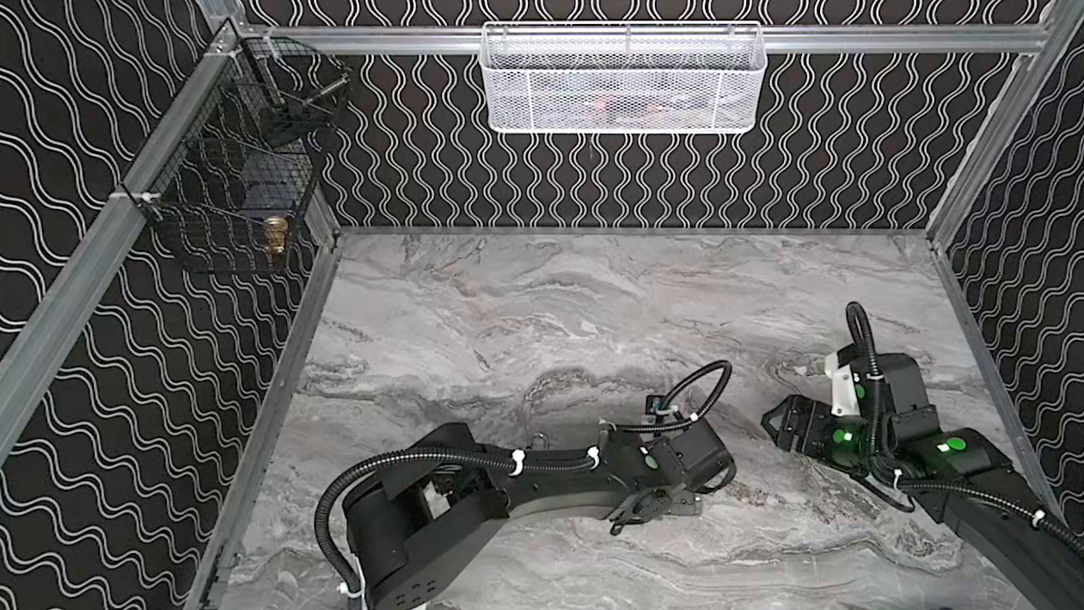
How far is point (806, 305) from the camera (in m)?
1.121
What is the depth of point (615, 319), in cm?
109.5
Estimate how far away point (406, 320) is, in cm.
109.8
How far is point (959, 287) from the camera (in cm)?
119.7
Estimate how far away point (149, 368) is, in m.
0.780
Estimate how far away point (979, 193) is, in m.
1.144
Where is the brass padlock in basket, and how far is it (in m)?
(276, 227), 0.828 m
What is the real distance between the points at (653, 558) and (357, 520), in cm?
47.3
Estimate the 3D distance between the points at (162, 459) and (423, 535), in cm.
53.8
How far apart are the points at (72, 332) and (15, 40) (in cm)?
27.5
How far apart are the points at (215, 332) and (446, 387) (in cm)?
33.4
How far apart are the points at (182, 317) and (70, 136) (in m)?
0.263
